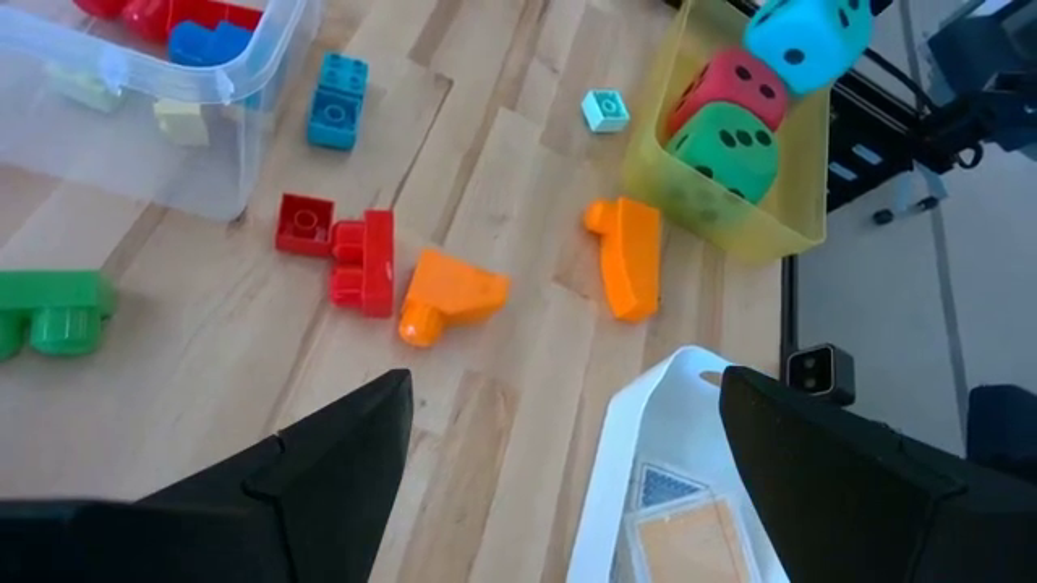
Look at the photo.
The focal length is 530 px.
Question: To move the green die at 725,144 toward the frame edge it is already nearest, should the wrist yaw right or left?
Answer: left

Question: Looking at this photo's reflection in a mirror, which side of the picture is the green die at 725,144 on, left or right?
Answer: left

